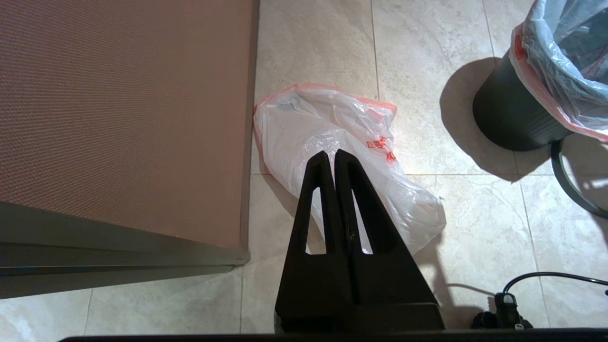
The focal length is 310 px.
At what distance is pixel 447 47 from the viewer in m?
0.813

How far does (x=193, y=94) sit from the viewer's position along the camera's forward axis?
0.384m

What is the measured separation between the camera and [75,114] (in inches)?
7.94

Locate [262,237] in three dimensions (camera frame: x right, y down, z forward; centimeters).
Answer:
(-8.3, 12.6, 63.2)

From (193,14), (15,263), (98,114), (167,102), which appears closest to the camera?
(15,263)

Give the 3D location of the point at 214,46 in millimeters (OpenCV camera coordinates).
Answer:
(-133, -195, 469)

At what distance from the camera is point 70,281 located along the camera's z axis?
0.230m

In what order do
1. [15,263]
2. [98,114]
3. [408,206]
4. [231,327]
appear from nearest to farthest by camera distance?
[15,263]
[98,114]
[408,206]
[231,327]

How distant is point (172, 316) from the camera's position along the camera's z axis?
0.615 metres

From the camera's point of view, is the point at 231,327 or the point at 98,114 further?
the point at 231,327

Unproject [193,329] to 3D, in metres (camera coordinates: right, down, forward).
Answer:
(-0.216, 0.305, 0.611)

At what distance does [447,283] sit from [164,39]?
25.42 inches

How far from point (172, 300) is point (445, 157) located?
0.667 m

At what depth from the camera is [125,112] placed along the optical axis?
0.821 ft

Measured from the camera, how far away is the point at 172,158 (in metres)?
0.326

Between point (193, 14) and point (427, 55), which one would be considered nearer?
point (193, 14)

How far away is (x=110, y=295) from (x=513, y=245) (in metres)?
0.845

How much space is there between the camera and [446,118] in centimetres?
74.7

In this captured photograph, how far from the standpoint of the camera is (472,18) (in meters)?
0.843

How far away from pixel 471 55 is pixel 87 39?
86.8 cm

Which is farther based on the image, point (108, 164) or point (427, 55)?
point (427, 55)

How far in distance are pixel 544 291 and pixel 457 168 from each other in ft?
0.991

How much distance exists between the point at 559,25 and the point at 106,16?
0.707 m
